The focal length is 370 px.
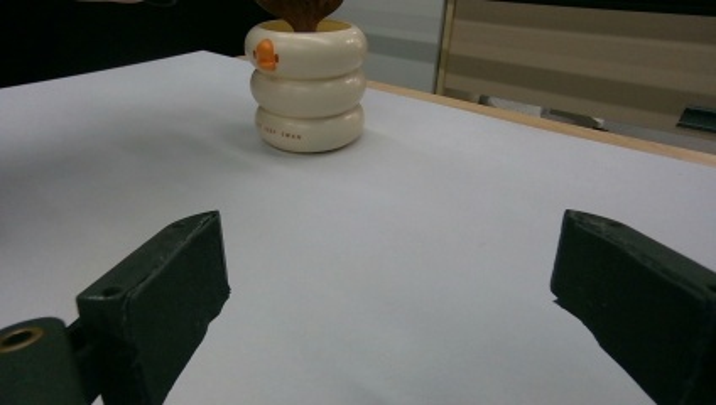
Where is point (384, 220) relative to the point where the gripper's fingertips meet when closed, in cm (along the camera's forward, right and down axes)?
(13.7, 0.9, 0.6)

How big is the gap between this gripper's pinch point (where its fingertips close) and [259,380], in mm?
96

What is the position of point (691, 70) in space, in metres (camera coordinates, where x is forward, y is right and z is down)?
(1.067, 0.976, -0.386)

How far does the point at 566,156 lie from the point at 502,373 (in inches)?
9.73

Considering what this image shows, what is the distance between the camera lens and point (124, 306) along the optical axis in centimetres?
5.6

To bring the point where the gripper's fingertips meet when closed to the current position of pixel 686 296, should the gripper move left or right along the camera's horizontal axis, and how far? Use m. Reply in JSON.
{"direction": "right", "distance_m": 0.048}

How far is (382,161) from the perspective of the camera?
321 millimetres

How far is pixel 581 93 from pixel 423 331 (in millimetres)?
1390

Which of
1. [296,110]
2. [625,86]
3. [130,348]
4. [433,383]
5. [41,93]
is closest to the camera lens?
[130,348]

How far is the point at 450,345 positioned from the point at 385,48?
5.156ft

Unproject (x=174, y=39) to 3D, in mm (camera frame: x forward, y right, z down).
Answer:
(886, -443, -395)

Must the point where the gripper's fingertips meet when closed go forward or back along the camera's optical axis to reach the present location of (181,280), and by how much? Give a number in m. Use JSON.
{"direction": "back", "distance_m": 0.042}

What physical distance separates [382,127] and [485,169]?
0.394ft

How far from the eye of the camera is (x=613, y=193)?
0.282 metres

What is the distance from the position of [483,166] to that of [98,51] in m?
0.826

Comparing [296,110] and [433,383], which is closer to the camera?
[433,383]

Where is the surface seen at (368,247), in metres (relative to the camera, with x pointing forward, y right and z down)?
(0.226, 0.007, 0.028)

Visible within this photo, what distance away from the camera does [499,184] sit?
0.955 ft

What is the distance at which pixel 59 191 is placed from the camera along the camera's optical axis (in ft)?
0.892

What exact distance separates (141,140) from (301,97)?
17.0cm

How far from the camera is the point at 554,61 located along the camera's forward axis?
1262mm

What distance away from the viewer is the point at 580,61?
1.218 m

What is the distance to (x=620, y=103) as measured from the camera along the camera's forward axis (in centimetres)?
120.8

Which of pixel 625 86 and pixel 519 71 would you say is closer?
pixel 625 86

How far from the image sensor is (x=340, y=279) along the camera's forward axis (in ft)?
0.669

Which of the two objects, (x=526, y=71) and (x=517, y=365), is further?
(x=526, y=71)

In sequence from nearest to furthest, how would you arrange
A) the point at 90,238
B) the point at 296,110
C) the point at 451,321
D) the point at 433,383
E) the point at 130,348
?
the point at 130,348
the point at 433,383
the point at 451,321
the point at 90,238
the point at 296,110
